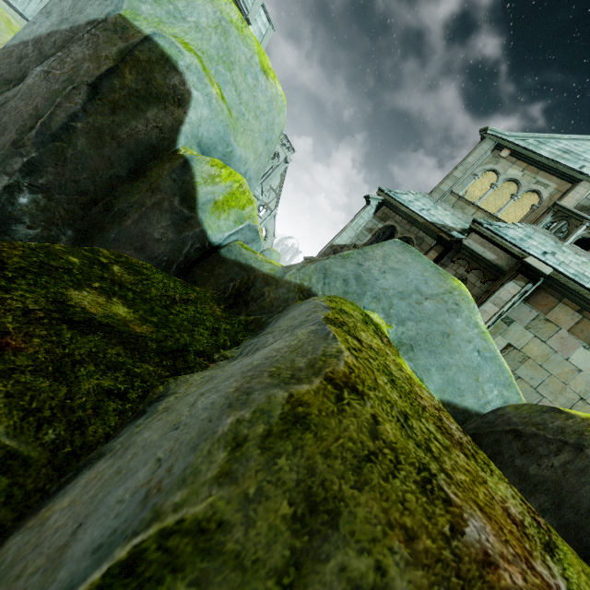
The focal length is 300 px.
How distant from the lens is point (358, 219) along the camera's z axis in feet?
47.2

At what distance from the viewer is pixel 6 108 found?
2295mm

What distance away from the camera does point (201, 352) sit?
1576mm

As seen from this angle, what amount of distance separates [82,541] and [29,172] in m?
2.69

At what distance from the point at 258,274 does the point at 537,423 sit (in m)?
2.10

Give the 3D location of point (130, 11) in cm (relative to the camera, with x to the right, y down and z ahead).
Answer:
(-136, -233, 243)

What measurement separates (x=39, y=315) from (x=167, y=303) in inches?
31.3

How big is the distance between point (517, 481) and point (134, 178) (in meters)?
3.32

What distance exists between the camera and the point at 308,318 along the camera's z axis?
1350 millimetres

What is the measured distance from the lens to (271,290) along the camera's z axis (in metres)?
2.56

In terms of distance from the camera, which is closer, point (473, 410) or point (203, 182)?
point (473, 410)

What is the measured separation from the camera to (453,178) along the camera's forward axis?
1432 cm

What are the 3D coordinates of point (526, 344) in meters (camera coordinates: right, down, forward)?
(7.02, 1.49, 8.94)

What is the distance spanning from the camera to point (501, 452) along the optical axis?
1.45m

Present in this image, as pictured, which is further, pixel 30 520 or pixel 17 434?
pixel 17 434

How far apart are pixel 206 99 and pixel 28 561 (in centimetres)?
331

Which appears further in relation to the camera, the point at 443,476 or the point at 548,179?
the point at 548,179

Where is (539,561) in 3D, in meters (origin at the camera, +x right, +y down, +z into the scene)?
(0.47, 0.52, 0.57)

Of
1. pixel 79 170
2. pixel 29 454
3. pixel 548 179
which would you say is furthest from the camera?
pixel 548 179

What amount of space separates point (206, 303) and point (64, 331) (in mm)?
1232

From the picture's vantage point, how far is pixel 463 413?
7.06 feet

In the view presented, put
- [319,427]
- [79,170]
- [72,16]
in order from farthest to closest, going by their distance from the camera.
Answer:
[72,16] > [79,170] > [319,427]

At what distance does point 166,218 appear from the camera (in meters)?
2.54
